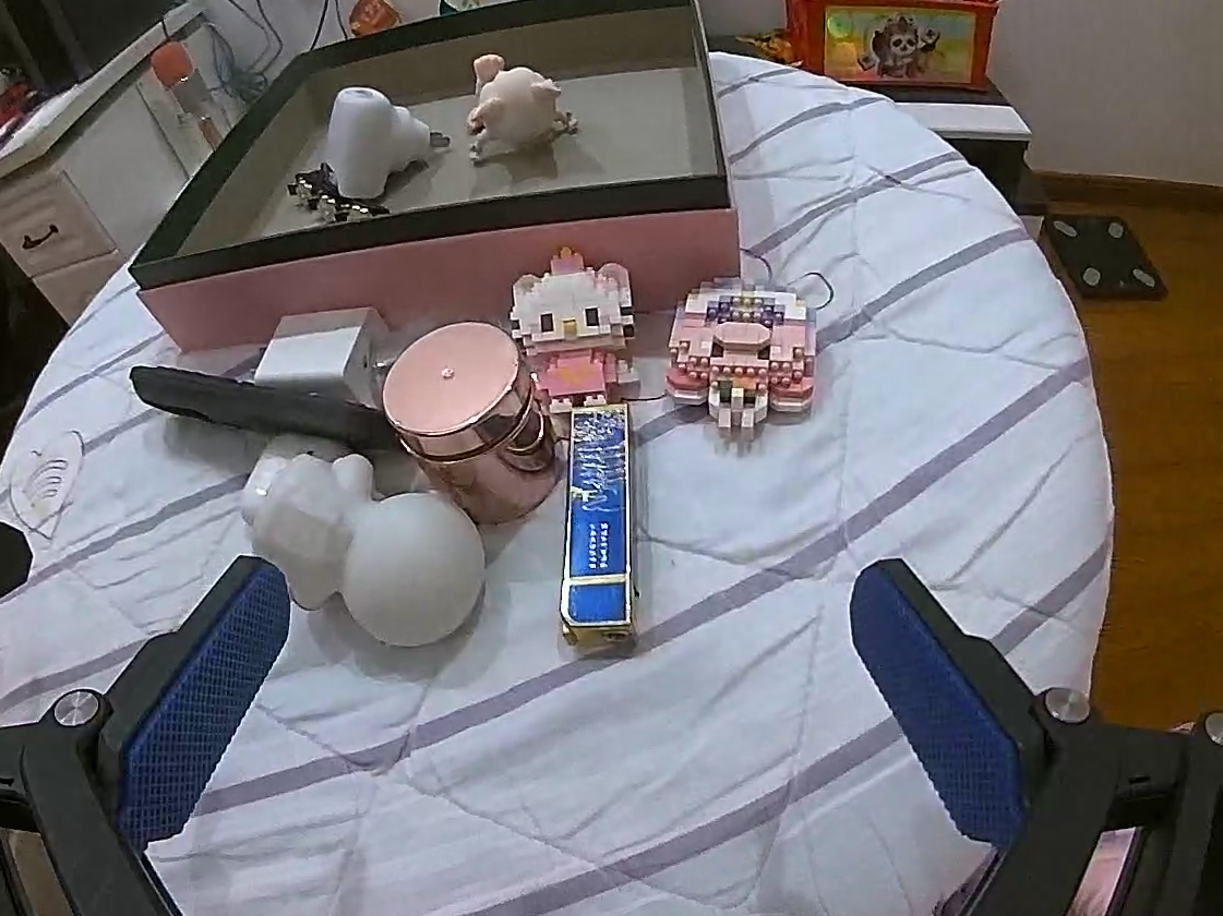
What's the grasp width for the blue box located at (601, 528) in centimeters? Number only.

2.0

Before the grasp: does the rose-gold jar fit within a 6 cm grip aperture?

yes

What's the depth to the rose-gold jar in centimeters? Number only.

18.6

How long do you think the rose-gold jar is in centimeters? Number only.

6.6

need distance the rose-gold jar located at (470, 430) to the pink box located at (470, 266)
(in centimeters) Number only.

8.9

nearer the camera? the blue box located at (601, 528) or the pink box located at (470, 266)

blue box

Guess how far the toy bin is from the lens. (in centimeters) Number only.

83.7

